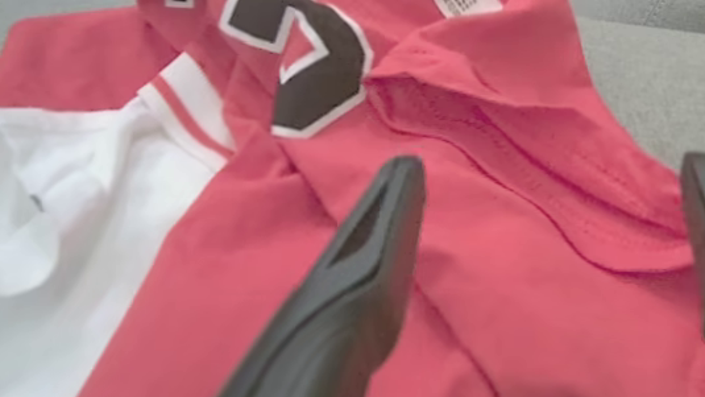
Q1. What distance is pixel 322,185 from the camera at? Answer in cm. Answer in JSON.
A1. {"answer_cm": 17.3}

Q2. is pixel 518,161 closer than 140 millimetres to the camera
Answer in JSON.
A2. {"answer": false}

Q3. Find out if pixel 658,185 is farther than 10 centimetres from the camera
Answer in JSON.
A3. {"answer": true}

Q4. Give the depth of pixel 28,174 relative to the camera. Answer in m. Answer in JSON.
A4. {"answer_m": 0.177}

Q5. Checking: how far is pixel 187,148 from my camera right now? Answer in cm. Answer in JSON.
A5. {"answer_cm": 20.0}

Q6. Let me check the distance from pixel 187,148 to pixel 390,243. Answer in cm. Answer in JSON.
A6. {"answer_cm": 12.3}

